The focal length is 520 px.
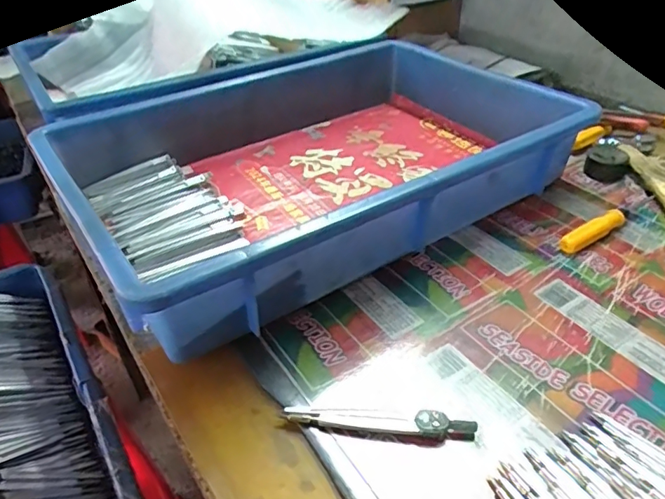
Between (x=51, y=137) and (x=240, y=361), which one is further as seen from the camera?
(x=51, y=137)

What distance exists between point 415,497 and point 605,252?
266 millimetres

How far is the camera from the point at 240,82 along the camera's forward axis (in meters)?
0.523

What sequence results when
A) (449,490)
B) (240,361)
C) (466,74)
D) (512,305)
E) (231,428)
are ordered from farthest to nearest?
(466,74), (512,305), (240,361), (231,428), (449,490)

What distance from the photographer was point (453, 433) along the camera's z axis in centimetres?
29.9

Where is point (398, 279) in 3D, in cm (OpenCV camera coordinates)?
(5.0, 2.3, 39.4)

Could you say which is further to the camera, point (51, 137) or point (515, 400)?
point (51, 137)

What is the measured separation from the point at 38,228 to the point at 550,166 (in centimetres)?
158.4

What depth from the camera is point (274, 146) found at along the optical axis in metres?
0.570

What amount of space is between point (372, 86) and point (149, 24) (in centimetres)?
33.5

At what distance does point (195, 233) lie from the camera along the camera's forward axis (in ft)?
1.373

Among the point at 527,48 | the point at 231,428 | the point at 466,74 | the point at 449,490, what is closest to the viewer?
the point at 449,490

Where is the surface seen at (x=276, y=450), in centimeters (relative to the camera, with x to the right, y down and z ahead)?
(-3.2, 11.3, 29.0)

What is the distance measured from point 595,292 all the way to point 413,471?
20.3 centimetres

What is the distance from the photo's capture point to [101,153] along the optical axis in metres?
0.481

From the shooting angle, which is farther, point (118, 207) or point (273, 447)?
point (118, 207)

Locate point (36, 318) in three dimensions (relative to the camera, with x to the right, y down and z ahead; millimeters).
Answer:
(-333, 78, 580)

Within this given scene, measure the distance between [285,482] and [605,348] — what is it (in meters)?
0.224

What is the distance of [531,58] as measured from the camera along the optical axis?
0.720 metres

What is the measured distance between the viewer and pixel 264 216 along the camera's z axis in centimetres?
46.5

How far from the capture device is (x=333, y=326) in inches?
14.48

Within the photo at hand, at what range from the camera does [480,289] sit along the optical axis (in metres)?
0.392

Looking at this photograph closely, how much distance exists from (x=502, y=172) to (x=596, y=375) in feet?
0.562
